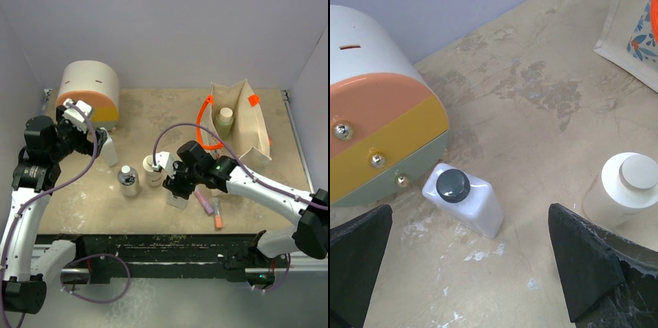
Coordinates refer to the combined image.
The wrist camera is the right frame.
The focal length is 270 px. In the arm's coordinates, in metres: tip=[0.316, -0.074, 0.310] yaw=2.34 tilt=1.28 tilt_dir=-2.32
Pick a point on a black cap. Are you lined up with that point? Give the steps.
Black cap: pixel (462, 196)
Where the gripper would land, going straight down: (510, 263)
Offset right in the image ≈ -0.034 m
Offset up in the image ≈ 0.052 m
Image right, in the arm's axes = (cos(yaw), sin(yaw)) = (cos(2.34), sin(2.34)) = (-0.696, 0.718)
Image up, in the arm's axes = (-sin(yaw), cos(yaw)) = (-0.718, -0.696)
Move = offset right · image right + offset up · image up = -0.034 · (-0.696, 0.718) + 0.052 · (-0.718, -0.696) = (-0.014, -0.061) m
New position = tip + move = (0.316, -0.074) + (-0.014, -0.061) = (0.302, -0.135) m
Length of the move = √((-0.014)² + (-0.061)²) = 0.063 m
Lined up (within 0.02 m)? 0.063 ≥ 0.02, so no
